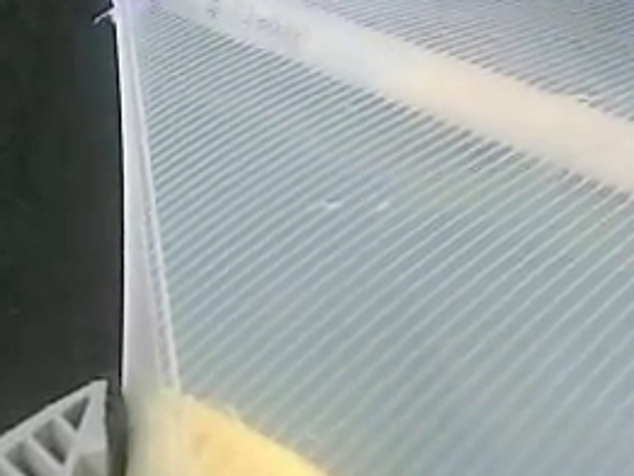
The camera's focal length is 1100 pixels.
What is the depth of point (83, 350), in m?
0.258
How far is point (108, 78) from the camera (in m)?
0.247
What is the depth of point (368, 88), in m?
0.234
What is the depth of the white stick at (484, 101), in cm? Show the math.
Physical span ≈ 1.3 cm
Edge pixels: (473, 131), (494, 74)
Apparent span = √((494 - 473)² + (131 - 74)²) = 61 px
Depth = focal length × physical span / apparent span = 1100 × 1.3 / 61 = 23.4 cm
